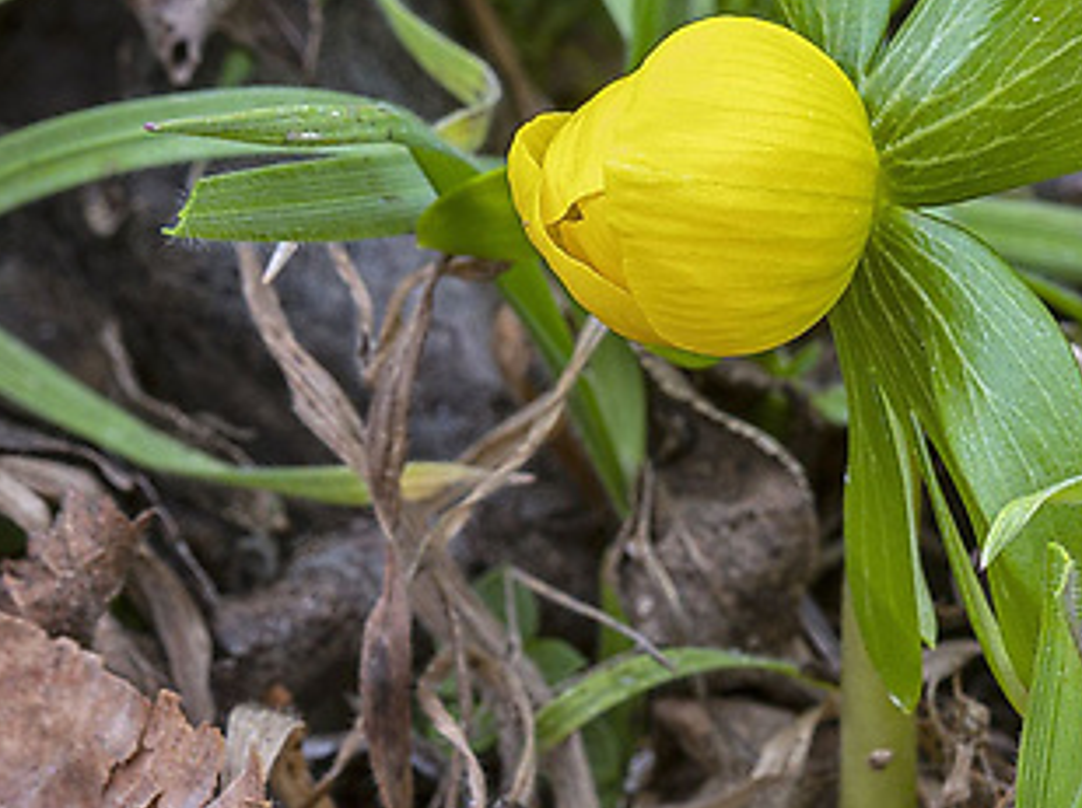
How long is the green leaf at [982, 393] physically (cm)? Number only.
2.8
Given the green plant stalk at [873, 806] and the green bract, return the one closer to the camera.
green bract
Depth reading at the green leaf at [982, 393] (cm)? Number only.
17.2
